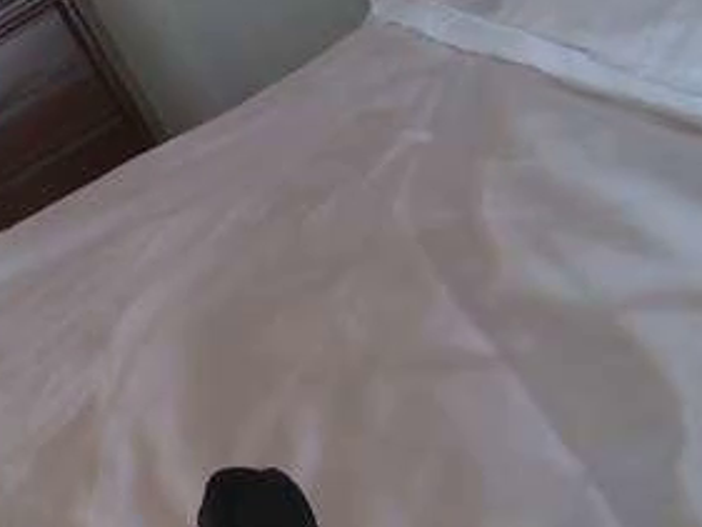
**Question:** How far apart are point [400, 53] and point [23, 310] in real space, point to point, in inches? Just the number.
**Answer:** 21.2

**Question:** hey which is further back, point [23, 310] or point [440, 168]
**Answer:** point [23, 310]

**Question:** Is it point [373, 395] or point [620, 161] that's farther from the camera?
**Answer:** point [620, 161]

**Question:** How far is point [400, 53] from me, looking through this camera, in inches? Just the number.
**Answer:** 47.4

